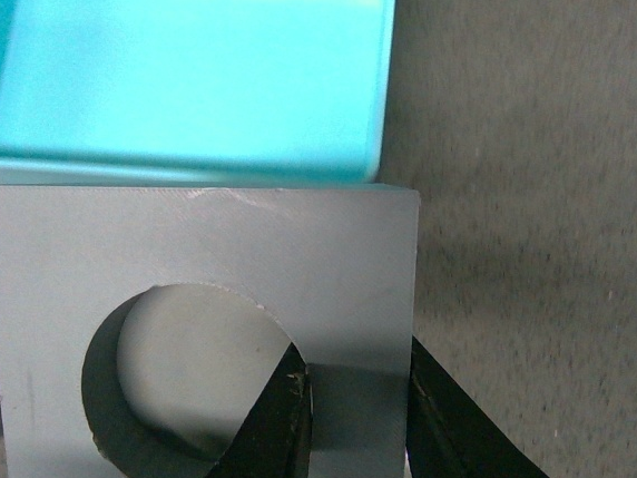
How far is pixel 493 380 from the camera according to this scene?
276 millimetres

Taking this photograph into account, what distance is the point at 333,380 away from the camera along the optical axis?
8.7 centimetres

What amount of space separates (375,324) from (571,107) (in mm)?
280

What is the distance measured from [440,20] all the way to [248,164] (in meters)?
0.168

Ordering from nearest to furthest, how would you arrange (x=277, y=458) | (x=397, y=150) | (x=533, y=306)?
(x=277, y=458)
(x=533, y=306)
(x=397, y=150)

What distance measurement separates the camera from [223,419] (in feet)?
0.340

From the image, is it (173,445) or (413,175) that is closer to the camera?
(173,445)

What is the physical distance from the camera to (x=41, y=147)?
0.335 meters

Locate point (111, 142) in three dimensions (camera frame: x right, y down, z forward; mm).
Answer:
(-155, -73, 328)

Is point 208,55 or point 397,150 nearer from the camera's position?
point 397,150

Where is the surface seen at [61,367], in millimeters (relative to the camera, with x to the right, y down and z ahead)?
(-54, 27, 91)

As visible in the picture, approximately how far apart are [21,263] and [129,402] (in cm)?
4.1

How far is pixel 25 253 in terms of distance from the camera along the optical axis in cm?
8.8

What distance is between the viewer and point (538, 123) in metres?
0.296

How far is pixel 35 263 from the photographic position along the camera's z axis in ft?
0.290

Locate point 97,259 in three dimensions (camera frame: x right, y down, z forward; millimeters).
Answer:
(-45, 4, 88)

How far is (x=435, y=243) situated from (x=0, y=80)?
0.361 m

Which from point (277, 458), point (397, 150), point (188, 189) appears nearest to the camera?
point (277, 458)

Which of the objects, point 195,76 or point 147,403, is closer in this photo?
point 147,403

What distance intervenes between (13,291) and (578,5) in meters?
0.363

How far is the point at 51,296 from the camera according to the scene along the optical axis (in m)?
0.089

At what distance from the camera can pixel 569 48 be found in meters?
0.301

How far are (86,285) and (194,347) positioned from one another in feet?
0.091
